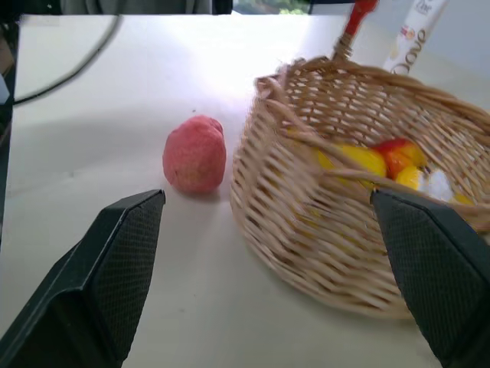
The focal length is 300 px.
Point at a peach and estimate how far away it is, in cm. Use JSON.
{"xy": [194, 152], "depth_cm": 24.1}
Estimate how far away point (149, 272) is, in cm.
8.9
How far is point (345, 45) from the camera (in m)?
0.258
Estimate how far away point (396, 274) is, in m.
0.089
